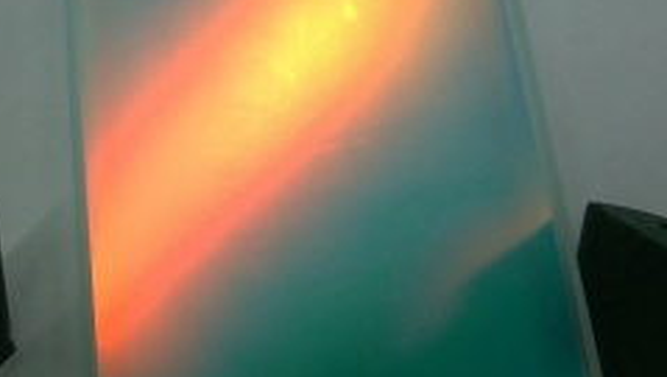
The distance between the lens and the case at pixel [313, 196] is 9.2 cm.
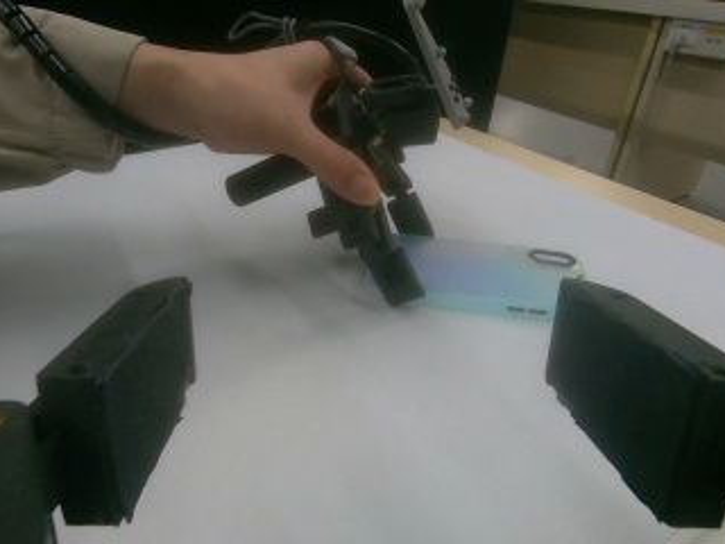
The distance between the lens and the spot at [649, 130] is 159.3 cm.
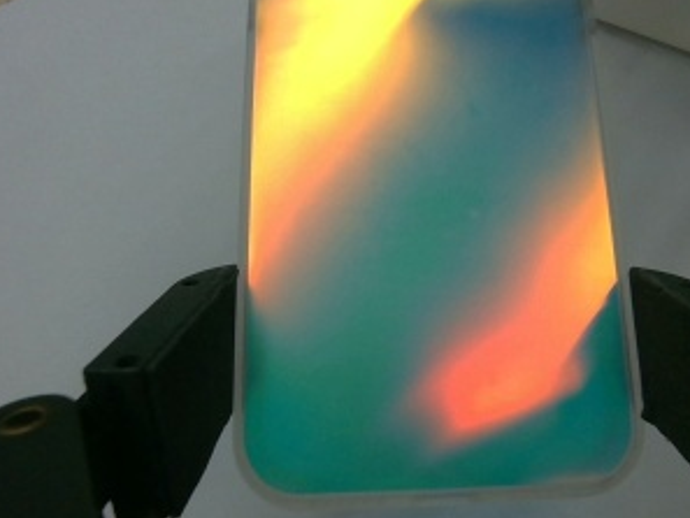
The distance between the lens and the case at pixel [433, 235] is 9.1 cm.
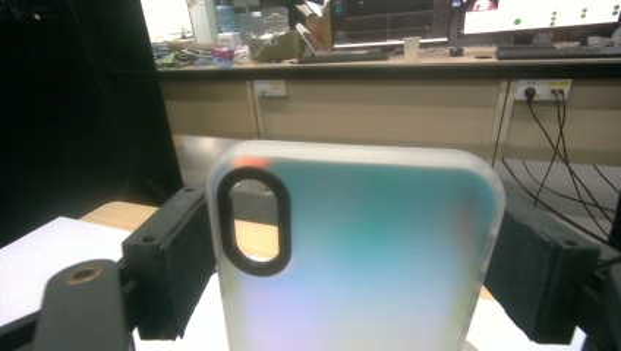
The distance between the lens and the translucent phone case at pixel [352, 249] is 7.8 cm.
